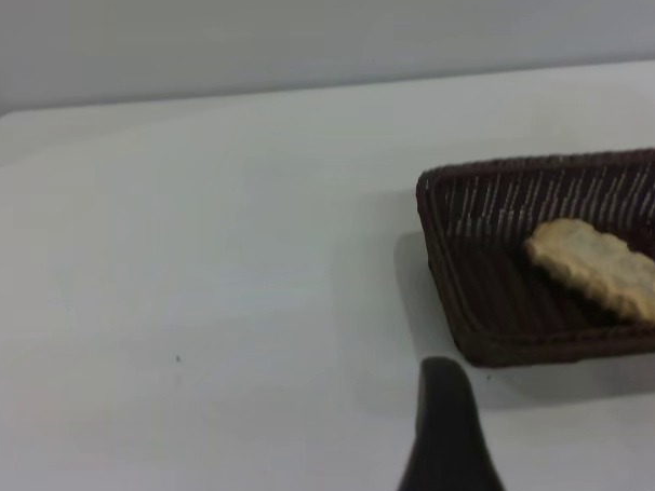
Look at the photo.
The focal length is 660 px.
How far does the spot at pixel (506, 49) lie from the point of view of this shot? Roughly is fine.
0.88 m.
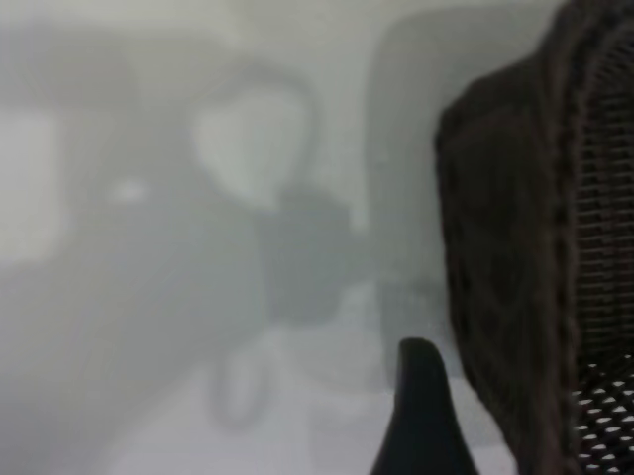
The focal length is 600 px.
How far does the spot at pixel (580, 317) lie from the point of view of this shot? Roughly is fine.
0.30 m.
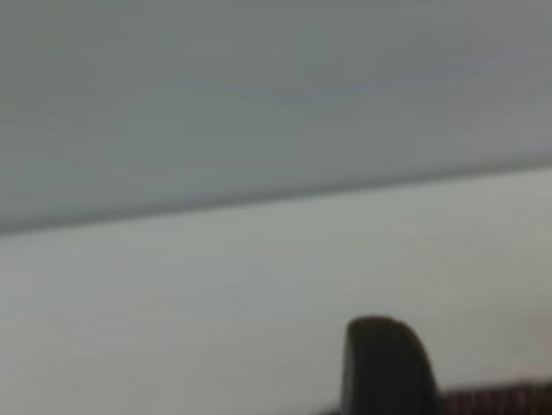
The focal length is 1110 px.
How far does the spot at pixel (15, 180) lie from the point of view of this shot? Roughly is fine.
0.84 m.
